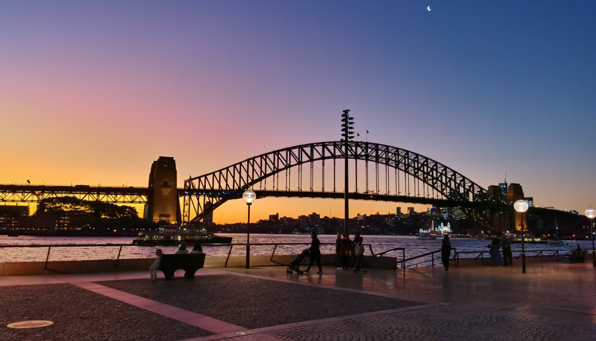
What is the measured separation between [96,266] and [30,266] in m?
2.17

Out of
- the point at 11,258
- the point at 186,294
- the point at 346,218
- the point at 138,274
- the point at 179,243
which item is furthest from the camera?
the point at 179,243

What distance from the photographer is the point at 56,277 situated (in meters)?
15.6

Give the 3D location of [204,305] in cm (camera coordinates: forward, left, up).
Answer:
(1043, 205, -295)

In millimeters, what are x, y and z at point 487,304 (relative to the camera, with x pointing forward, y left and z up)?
(11090, -4398, -3105)

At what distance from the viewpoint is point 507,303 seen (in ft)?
36.7

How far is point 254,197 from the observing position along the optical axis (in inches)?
914

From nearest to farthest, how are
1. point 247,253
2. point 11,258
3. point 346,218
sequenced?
point 247,253 → point 346,218 → point 11,258

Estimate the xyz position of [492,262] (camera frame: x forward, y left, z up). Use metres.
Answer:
(25.85, -10.48, -4.97)

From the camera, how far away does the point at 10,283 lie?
13776 mm

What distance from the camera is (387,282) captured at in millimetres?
16017

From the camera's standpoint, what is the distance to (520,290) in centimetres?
1394

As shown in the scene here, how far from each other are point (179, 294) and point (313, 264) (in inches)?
479

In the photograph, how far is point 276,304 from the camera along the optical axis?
1067cm

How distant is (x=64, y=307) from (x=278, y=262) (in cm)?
1376

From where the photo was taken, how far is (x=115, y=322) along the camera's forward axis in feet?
27.4

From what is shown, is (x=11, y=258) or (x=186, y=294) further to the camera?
(x=11, y=258)

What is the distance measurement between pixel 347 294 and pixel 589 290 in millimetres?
7363

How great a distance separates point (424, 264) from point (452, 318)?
44.5 metres

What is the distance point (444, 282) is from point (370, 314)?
7.85 meters

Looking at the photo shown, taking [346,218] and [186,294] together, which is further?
[346,218]

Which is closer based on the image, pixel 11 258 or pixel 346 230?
pixel 346 230

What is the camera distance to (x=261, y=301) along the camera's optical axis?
11.1 meters
